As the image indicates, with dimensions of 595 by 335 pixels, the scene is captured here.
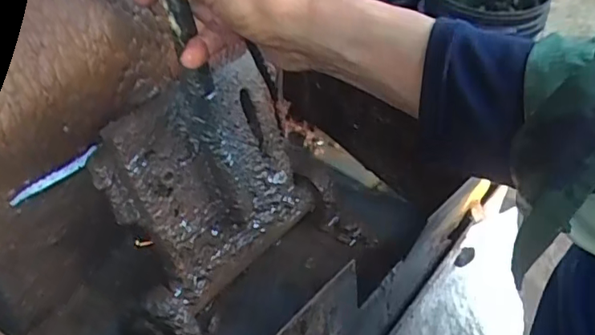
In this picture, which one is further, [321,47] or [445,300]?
[445,300]

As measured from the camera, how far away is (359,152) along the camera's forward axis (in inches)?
25.61

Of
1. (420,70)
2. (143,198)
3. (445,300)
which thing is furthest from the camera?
(445,300)

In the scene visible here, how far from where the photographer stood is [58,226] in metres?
0.495

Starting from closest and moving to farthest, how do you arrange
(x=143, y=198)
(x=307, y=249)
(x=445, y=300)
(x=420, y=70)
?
(x=420, y=70) < (x=143, y=198) < (x=445, y=300) < (x=307, y=249)

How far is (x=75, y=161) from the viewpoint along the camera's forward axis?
1.508 ft

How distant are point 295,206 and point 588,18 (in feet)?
6.423

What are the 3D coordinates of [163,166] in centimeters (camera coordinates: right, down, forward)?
(-10.7, -0.1, 43.7)

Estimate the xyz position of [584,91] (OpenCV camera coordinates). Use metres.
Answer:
(0.123, -0.032, 0.234)

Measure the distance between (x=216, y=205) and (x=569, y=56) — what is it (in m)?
0.315

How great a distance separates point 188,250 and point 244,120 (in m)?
0.126

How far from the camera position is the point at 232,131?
19.13 inches

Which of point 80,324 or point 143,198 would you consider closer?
point 143,198

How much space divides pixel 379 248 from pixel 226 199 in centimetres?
17.6

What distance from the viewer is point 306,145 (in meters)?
0.712

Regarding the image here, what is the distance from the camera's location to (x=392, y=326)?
0.435 metres

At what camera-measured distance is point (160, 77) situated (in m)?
0.481

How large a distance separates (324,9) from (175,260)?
26.3cm

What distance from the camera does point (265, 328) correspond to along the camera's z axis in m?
0.512

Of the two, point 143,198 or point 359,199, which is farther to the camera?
point 359,199

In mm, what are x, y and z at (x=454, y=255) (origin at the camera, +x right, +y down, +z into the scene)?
(140, 79, 489)

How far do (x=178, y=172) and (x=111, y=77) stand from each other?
92mm

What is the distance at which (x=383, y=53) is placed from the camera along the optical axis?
11.79 inches
